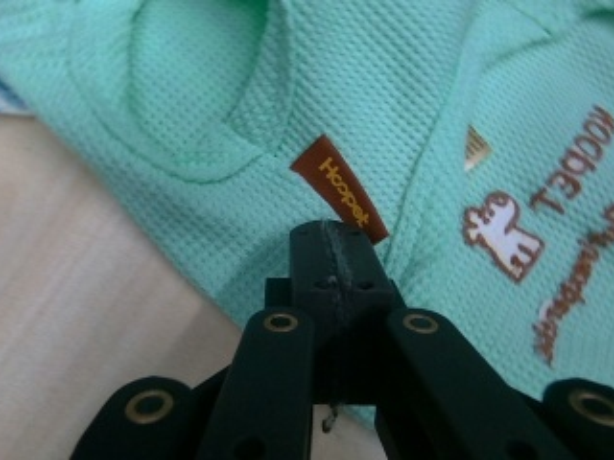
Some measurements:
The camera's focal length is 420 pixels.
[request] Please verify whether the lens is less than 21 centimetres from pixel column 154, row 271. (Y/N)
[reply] Y
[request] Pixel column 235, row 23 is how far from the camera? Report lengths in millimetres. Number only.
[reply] 116
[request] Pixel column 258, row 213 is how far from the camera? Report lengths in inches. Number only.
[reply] 3.7
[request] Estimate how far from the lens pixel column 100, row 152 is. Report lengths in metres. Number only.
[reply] 0.107
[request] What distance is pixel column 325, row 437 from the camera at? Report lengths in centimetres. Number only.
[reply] 8.9
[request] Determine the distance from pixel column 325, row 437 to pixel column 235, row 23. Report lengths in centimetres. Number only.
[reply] 10.9
